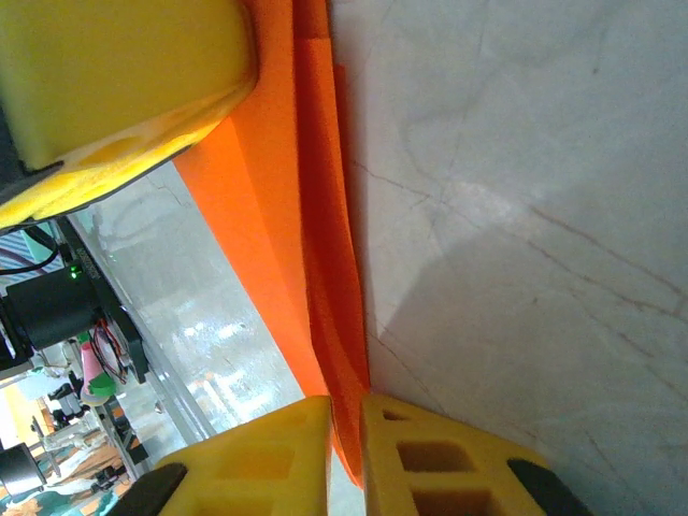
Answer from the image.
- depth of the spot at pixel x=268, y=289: 113 millimetres
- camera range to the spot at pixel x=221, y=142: 99 millimetres
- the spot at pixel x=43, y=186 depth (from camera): 66 millimetres
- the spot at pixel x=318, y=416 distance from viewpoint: 79 millimetres
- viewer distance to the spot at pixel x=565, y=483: 61 millimetres
